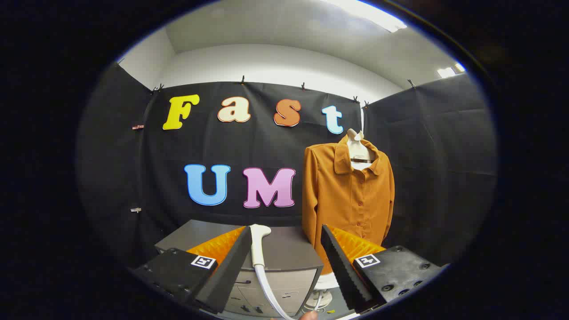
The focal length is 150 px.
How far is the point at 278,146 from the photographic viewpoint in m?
1.03

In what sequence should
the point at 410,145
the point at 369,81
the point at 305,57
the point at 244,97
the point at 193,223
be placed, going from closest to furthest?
1. the point at 193,223
2. the point at 410,145
3. the point at 244,97
4. the point at 305,57
5. the point at 369,81

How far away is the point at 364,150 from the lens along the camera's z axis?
549 millimetres

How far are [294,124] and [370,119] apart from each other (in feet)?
2.70

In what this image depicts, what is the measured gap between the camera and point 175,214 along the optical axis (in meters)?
0.79

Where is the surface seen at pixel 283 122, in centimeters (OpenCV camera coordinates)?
(-2.6, -37.7, 105.5)

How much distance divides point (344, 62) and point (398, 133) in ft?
4.36

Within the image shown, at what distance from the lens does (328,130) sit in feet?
3.83

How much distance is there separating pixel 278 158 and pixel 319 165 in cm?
55.2

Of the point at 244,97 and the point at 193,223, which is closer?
the point at 193,223

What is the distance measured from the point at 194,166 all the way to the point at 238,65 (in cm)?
109.8

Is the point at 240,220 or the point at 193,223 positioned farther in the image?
the point at 240,220

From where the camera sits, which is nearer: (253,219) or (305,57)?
(253,219)

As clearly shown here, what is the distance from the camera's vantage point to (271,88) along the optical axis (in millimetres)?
1032

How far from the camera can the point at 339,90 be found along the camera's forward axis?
1250 mm

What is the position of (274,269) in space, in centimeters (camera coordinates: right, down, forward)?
(-3.4, 32.8, 30.1)

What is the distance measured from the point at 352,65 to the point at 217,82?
1725 millimetres

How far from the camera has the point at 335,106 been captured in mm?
1208

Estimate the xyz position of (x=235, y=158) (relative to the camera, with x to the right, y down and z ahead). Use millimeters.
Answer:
(-352, -55, 942)

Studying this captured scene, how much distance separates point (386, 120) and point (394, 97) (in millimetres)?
278

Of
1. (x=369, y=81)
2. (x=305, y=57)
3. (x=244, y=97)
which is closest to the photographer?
(x=244, y=97)

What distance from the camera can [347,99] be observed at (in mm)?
1261

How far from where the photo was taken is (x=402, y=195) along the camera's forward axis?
781mm
